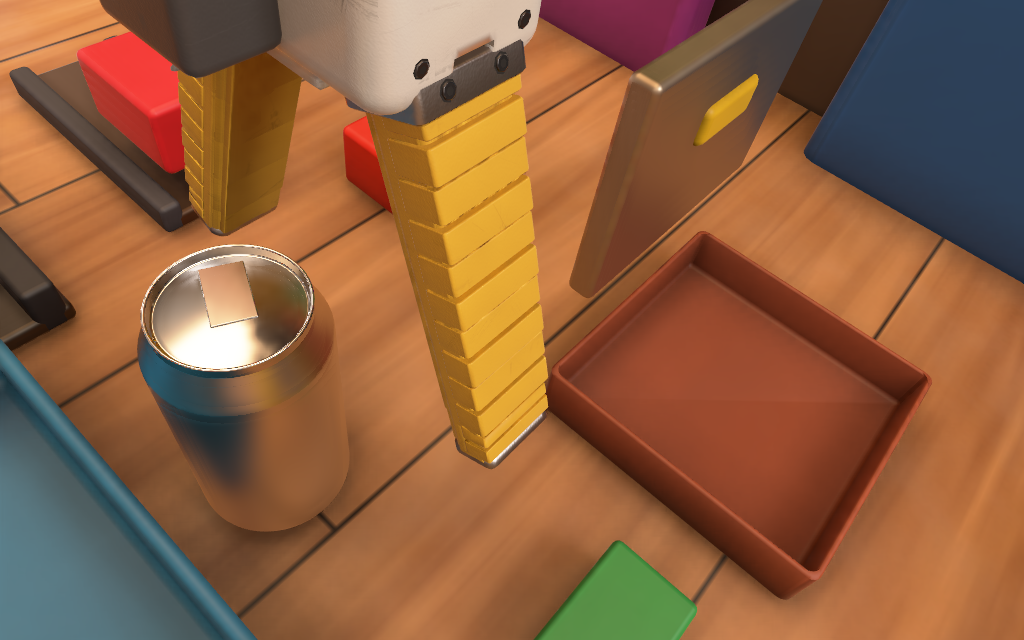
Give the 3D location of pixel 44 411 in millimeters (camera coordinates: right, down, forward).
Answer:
(-151, 30, 225)

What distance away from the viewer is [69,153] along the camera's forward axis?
408 millimetres

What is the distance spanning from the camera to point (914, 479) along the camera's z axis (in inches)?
13.66

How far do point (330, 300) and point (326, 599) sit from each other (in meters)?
0.153

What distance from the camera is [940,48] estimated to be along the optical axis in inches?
16.03

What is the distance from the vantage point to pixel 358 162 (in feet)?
1.317

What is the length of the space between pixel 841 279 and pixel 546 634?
294mm

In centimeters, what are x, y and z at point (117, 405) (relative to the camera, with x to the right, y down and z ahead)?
(-17.8, 3.9, 31.6)

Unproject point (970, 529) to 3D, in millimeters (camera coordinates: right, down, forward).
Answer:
(219, 100, 334)

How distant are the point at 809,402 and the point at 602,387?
0.360ft

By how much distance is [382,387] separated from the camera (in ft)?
1.113

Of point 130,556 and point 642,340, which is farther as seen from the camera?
point 642,340

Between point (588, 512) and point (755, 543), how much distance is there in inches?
2.80

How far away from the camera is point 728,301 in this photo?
399mm

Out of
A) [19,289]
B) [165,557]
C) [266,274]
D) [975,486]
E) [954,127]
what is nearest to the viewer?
[165,557]

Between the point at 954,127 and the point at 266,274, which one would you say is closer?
the point at 266,274

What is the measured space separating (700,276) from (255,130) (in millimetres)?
269

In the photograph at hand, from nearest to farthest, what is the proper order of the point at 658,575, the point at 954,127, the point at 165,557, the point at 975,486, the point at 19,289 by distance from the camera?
the point at 165,557, the point at 658,575, the point at 19,289, the point at 975,486, the point at 954,127

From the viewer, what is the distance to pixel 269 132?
0.229 metres

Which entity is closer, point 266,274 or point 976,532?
point 266,274

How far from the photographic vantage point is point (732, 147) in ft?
1.025

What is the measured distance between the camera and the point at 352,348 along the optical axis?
1.151ft

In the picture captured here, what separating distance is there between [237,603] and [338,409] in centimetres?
9.1
